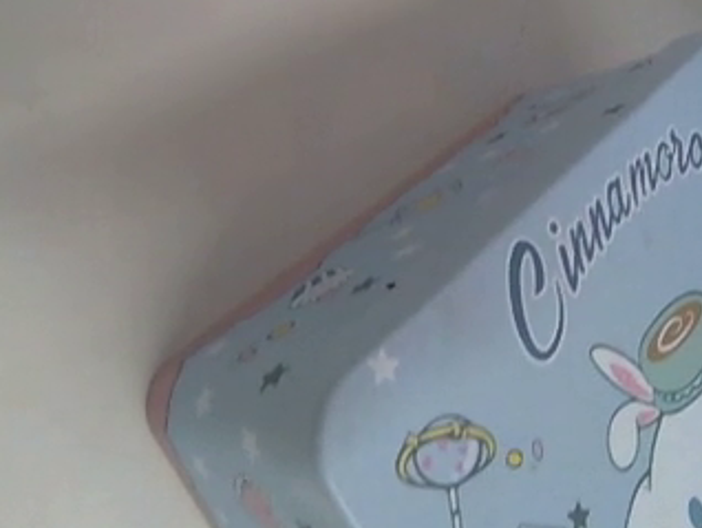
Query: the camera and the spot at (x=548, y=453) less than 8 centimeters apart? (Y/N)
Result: N
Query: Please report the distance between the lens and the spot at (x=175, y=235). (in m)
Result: 0.209 meters
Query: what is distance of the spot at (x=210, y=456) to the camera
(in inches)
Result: 7.1 inches
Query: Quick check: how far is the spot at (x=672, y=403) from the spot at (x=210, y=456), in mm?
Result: 100 millimeters
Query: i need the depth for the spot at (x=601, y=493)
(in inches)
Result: 7.0 inches
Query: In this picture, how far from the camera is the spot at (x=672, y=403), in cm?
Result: 19.2 centimeters
